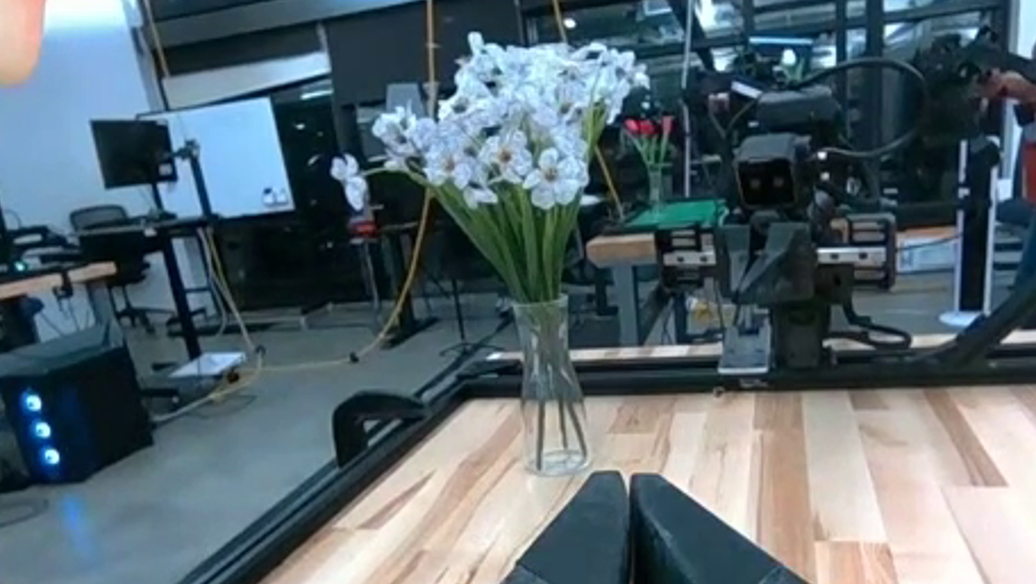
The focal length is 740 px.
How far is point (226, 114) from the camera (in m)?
5.025
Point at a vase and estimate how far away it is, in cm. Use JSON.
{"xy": [553, 398], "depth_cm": 61.7}
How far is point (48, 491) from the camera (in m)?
3.147
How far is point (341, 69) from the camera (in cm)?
513.6
